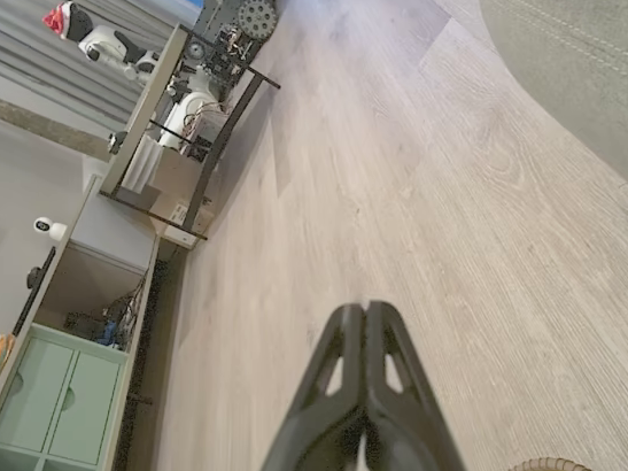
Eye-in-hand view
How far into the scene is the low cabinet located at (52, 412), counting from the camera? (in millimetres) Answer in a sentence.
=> The low cabinet located at (52, 412) has a depth from the camera of 1705 mm.
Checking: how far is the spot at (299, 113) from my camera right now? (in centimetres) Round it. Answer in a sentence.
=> The estimated depth of the spot at (299, 113) from the camera is 203 cm.
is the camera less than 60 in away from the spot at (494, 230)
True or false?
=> true
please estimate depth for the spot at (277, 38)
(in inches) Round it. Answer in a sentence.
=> Measured from the camera, the spot at (277, 38) is 115 in away.
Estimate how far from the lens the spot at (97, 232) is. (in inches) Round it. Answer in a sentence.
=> From the lens, the spot at (97, 232) is about 93 in away.
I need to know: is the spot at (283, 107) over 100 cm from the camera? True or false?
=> true
